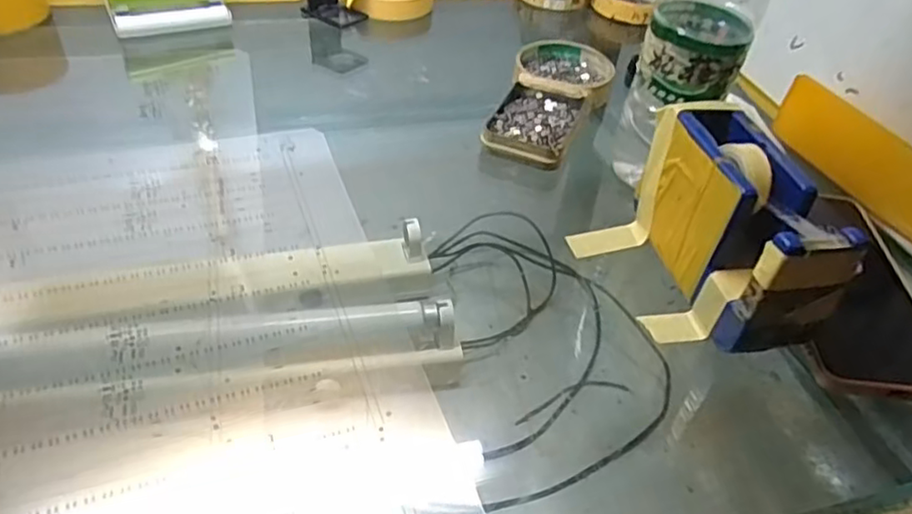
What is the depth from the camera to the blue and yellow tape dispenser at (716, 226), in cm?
36.3
